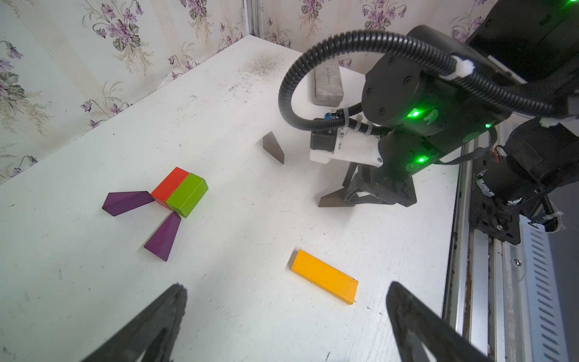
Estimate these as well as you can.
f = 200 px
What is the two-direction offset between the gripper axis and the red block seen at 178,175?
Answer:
18.2 centimetres left; 6.3 centimetres down
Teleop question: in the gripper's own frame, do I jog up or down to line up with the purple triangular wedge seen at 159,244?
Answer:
down
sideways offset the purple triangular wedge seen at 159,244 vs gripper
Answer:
17.4 centimetres left
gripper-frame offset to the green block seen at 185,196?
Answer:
15.8 centimetres left; 8.2 centimetres down; 21.2 centimetres forward
